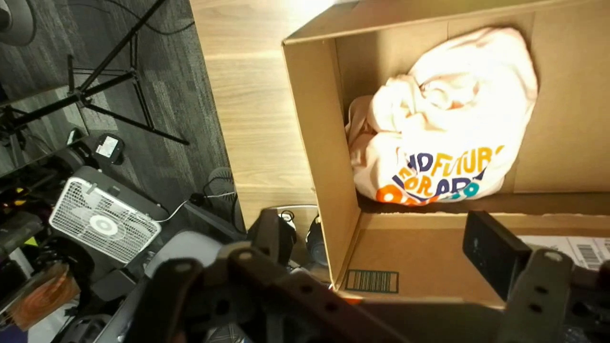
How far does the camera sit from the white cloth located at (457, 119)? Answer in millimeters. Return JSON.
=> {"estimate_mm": 524}
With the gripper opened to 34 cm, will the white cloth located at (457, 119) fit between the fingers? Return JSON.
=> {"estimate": true}
